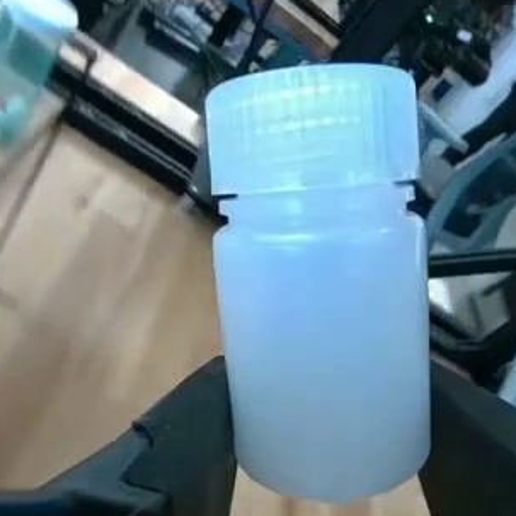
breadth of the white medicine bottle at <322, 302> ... 3.4 centimeters
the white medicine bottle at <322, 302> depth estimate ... 8.3 centimeters
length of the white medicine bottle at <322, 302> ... 6.7 centimeters
